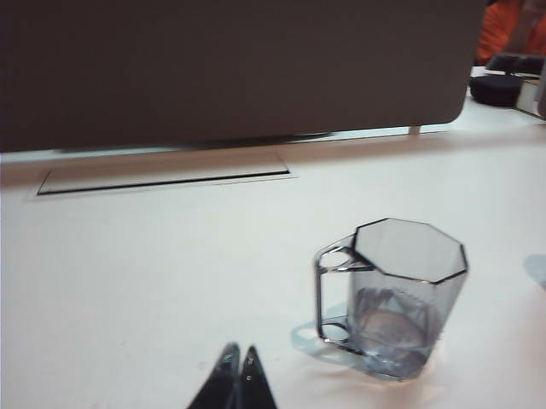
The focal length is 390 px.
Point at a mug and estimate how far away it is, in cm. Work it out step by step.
Location: (406, 267)
Endpoints: (351, 351), (412, 221)
Span in the image = sqrt((412 - 351)**2 + (351 - 221)**2) = 144 px
Actual span ~ 11.3 cm
Depth = focal length * actual span / span in the image = 390 * 11.3 / 144 = 30.6 cm
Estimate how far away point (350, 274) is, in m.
0.28
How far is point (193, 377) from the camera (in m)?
0.30
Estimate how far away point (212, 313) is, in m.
0.36
